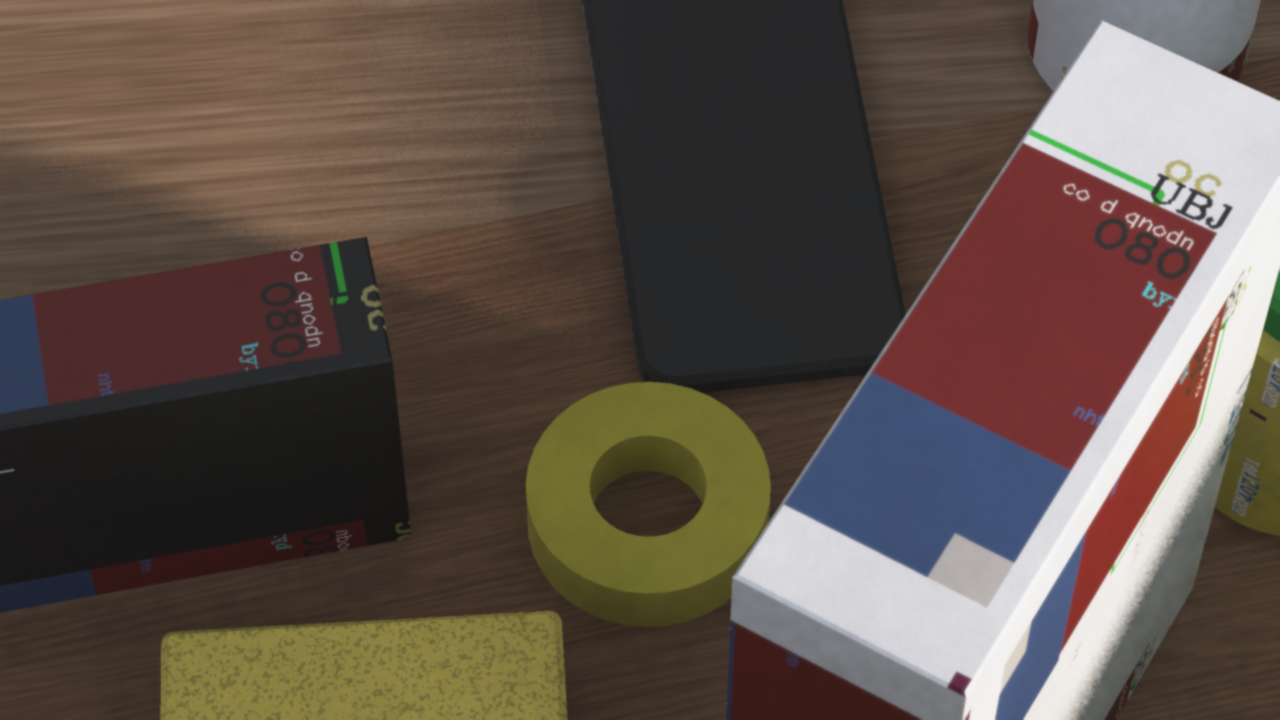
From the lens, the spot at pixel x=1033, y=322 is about 778 mm away.
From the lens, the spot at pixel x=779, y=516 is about 753 mm away.
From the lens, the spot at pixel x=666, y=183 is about 1055 mm away.
